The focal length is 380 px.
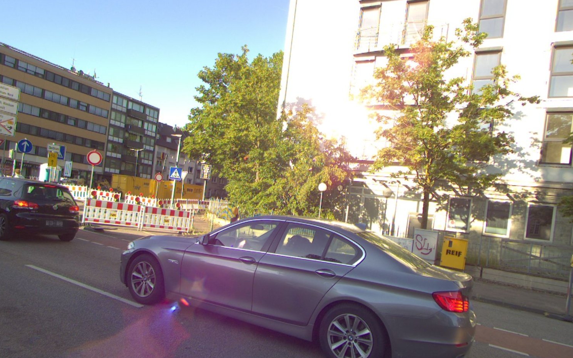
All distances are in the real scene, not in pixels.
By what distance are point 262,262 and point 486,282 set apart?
10.9 meters

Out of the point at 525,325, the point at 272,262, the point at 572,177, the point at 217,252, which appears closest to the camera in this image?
the point at 272,262

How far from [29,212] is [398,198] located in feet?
52.2

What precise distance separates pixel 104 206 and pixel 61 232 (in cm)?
560

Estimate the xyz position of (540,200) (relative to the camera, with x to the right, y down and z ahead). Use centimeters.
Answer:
(1088, 94, 1680)

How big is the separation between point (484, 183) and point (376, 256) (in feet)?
43.2

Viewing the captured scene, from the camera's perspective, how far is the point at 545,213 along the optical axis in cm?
1678

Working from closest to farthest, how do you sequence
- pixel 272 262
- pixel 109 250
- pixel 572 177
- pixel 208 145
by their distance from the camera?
1. pixel 272 262
2. pixel 109 250
3. pixel 572 177
4. pixel 208 145

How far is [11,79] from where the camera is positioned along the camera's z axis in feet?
175

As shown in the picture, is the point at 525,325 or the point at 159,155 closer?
the point at 525,325

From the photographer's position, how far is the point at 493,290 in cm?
1133

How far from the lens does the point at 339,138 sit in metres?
21.2

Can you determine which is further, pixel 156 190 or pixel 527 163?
pixel 156 190

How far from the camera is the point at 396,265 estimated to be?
3812mm

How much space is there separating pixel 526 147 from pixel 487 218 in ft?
11.1

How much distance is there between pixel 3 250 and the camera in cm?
743

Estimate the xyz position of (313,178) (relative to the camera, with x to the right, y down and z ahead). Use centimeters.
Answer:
(113, -1, 1637)

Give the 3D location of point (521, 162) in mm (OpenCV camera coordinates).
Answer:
(10344, -682, 17352)

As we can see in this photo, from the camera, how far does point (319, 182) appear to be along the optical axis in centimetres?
1642

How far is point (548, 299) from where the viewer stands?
1074 cm

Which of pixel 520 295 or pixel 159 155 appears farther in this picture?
pixel 159 155

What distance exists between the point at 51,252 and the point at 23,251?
545 mm

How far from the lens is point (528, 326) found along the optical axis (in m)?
7.39
